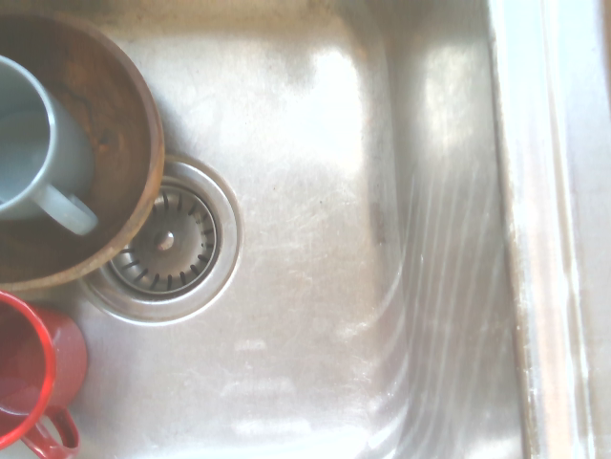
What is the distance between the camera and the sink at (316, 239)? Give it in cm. 40.2 centimeters from the camera.
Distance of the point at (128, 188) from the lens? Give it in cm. Looks like 38.2 centimeters.
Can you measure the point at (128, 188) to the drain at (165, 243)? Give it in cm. Close to 4.7 centimeters.
